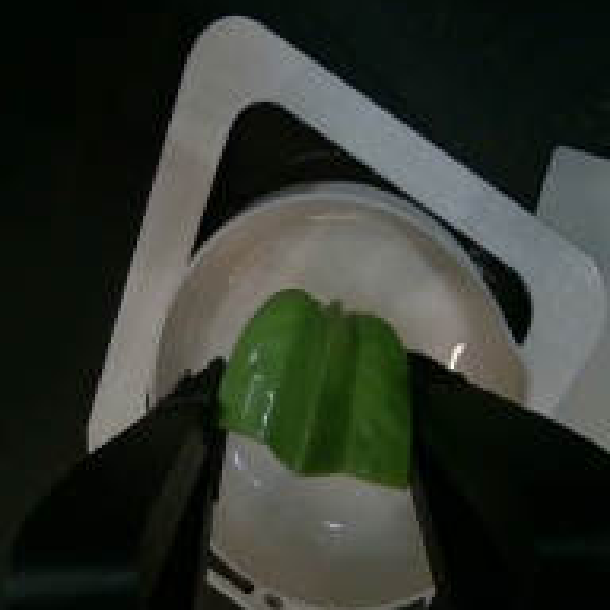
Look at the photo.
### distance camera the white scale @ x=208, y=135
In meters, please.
around 0.185 m

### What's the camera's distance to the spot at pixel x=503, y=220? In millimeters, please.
around 174 mm

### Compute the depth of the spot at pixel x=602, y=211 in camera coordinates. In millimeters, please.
around 174 mm

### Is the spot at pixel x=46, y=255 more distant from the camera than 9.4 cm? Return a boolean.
true

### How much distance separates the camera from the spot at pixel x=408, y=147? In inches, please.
around 6.9 in

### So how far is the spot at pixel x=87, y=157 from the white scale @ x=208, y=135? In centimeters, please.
around 6.0 cm

